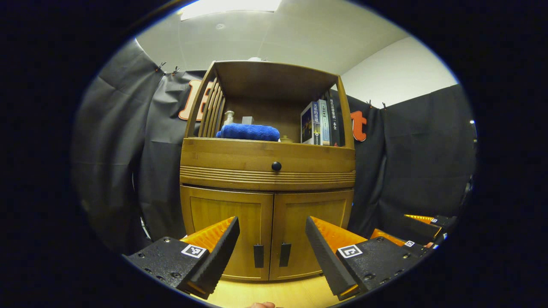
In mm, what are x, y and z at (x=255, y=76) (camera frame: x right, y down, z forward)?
(-80, -408, 517)

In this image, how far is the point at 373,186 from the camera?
0.794 metres

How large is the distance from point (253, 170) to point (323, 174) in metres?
0.190

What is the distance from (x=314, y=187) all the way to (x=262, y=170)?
0.486 feet

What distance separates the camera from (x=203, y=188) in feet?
1.077

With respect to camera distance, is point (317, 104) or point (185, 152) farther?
point (317, 104)

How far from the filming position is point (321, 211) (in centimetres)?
36.3

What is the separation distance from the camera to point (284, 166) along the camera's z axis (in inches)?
13.61

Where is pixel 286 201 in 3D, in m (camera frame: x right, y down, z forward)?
(0.035, 0.142, 0.352)

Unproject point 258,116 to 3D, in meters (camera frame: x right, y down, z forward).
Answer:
(-0.081, -0.246, 0.712)

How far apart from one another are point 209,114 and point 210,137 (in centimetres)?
11.8

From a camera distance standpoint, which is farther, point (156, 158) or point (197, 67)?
point (197, 67)

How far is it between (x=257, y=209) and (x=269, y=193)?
63mm

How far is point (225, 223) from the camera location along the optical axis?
129mm

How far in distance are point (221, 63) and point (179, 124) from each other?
411mm

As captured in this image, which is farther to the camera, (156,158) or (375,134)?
(375,134)

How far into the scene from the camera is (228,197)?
33.5 centimetres

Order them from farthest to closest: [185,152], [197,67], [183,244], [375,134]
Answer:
[197,67] > [375,134] > [185,152] > [183,244]

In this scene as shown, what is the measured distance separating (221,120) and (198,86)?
334mm

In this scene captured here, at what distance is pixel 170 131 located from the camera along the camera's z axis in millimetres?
550

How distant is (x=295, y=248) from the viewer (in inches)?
13.91

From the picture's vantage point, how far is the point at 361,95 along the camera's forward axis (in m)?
1.137

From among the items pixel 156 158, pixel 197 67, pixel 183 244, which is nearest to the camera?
pixel 183 244
